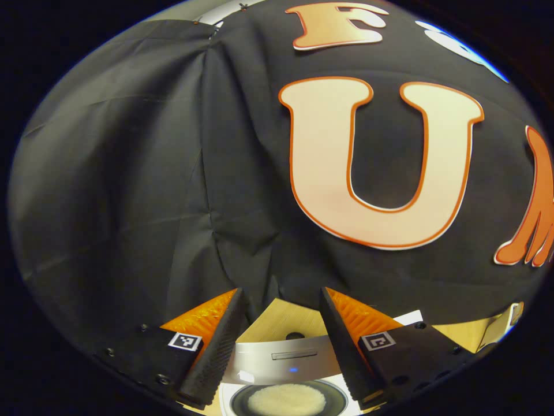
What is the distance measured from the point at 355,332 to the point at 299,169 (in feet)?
0.953

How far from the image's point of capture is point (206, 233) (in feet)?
1.613

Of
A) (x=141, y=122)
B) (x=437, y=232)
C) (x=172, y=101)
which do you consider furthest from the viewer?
(x=172, y=101)

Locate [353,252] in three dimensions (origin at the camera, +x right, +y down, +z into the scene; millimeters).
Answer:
(135, 88, 297)

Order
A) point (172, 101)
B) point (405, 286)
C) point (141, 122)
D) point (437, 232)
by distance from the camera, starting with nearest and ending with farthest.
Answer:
point (437, 232) → point (405, 286) → point (141, 122) → point (172, 101)

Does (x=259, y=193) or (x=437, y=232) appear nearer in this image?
(x=437, y=232)

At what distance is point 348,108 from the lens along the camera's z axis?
0.734ft

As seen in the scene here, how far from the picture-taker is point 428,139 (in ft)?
0.533

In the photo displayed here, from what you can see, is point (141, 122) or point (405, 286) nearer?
point (405, 286)

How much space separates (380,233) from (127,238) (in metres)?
0.536

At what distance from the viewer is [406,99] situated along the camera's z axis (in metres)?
0.160

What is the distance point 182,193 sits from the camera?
0.442 metres

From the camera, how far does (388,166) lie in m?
0.220

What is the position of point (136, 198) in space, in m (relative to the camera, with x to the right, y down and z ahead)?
(-0.340, -0.028, 0.352)

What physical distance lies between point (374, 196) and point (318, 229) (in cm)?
12.7

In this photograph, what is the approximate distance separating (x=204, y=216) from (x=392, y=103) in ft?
1.681

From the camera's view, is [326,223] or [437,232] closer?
[437,232]

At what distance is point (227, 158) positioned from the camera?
1.476 feet

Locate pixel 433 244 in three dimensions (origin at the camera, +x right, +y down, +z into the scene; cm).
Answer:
(24.0, 6.2, 20.2)

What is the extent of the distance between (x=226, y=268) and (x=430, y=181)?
54.9 centimetres

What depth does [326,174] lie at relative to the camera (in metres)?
0.288

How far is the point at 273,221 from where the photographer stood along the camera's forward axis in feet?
1.464

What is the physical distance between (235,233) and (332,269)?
27.7cm
